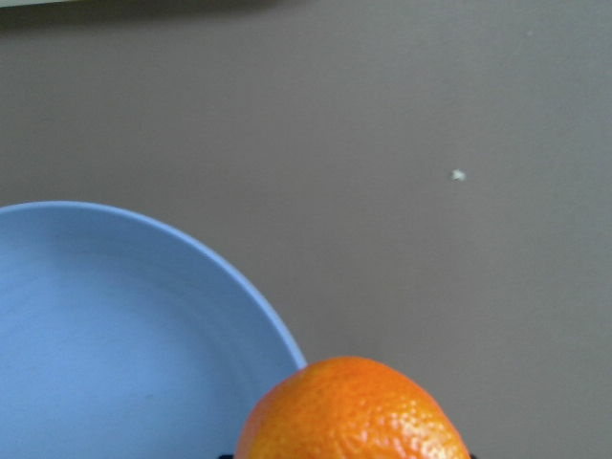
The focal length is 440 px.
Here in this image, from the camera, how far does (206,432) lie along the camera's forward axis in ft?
0.664

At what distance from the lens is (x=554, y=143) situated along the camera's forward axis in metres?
0.210

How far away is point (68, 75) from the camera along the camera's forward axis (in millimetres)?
223

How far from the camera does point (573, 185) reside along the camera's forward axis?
20.8cm

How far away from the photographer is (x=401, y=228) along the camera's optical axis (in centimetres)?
21.1

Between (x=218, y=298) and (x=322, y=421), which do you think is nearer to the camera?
(x=322, y=421)

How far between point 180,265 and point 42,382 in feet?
0.294

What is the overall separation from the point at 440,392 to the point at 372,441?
4.24 inches

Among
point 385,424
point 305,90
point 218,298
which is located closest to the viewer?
point 385,424

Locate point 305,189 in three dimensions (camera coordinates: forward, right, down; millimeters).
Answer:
(214, -1, -19)

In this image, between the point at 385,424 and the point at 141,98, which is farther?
the point at 141,98

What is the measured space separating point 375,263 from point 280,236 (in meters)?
0.047

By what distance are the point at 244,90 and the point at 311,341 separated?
12.7 centimetres

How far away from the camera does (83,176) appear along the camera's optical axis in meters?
0.219

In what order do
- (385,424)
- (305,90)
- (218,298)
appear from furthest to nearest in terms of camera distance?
(305,90)
(218,298)
(385,424)

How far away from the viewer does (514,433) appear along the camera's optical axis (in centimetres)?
20.2

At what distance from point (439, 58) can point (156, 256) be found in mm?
164

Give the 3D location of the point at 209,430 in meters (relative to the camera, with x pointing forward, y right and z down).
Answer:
(0.202, -0.044, 0.093)

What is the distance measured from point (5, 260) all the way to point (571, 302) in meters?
0.262

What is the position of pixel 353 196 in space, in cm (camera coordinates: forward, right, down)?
(21.3, 2.2, -1.5)

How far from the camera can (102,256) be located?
0.677ft

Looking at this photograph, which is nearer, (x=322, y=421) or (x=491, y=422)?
(x=322, y=421)

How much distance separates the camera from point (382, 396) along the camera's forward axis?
0.391 ft
